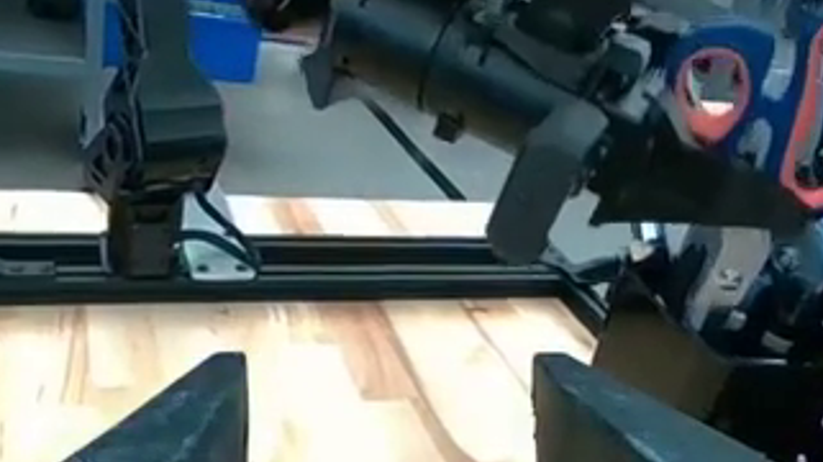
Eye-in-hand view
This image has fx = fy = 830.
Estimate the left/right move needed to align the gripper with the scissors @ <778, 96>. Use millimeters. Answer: 172 to the right
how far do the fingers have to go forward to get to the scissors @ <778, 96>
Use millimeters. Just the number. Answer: 222
